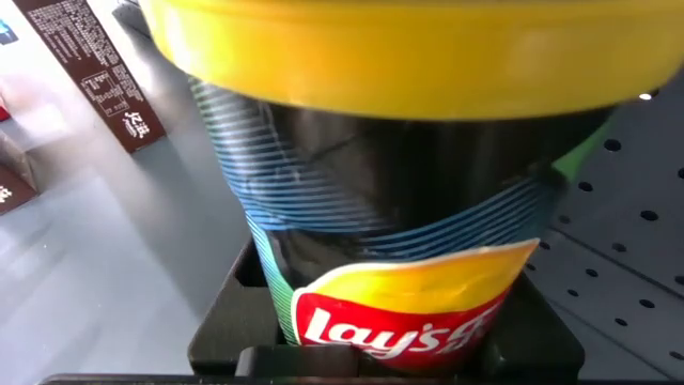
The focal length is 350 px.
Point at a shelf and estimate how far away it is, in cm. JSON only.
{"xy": [107, 235], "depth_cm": 29.7}
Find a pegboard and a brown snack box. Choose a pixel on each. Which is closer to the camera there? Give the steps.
Pegboard: pixel (632, 235), depth ≈ 15.5 cm
Brown snack box: pixel (96, 64), depth ≈ 30.4 cm
Compare the depths: 15.5 < 30.4
Closer to the camera: pegboard
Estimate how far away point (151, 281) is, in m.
0.263
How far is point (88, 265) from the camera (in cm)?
27.9
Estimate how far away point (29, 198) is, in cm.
33.6
